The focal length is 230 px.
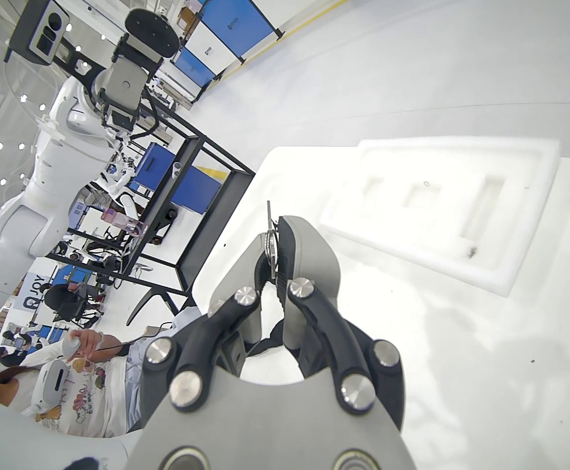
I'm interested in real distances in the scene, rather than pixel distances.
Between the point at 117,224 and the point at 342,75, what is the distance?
1877 mm

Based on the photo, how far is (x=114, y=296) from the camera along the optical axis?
363.9 cm

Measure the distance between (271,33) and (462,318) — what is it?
13.997 feet

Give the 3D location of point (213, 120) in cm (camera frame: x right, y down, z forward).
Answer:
(-115.7, -182.6, 357.4)

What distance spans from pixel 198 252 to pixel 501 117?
158.4 centimetres

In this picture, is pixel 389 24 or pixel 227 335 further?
pixel 389 24

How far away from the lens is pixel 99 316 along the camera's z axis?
12.388 ft

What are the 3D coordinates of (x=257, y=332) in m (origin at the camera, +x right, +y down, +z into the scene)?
(-0.011, 0.039, 0.090)

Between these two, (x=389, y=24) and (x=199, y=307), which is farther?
(x=389, y=24)

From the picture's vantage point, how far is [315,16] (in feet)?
8.529

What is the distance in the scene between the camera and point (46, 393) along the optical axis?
59.7 cm

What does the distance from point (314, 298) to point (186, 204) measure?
2282 mm

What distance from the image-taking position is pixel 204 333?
0.237ft

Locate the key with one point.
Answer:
(270, 227)

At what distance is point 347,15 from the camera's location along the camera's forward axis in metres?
2.134

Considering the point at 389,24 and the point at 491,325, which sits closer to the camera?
the point at 491,325

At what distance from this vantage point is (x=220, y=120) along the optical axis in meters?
3.363

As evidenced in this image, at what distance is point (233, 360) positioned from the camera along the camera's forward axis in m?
0.080
